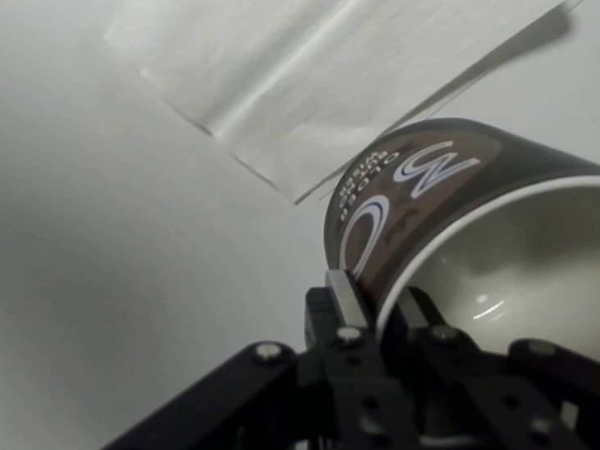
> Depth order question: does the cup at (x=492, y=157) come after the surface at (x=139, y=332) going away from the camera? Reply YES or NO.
NO
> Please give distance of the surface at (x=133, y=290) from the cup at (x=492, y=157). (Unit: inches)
12.6 in
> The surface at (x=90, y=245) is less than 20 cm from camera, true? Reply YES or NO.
NO
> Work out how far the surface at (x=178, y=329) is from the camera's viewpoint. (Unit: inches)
17.3 in
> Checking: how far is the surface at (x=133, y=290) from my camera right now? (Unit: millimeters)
417 mm
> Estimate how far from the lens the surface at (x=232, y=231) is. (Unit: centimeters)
39.6 cm
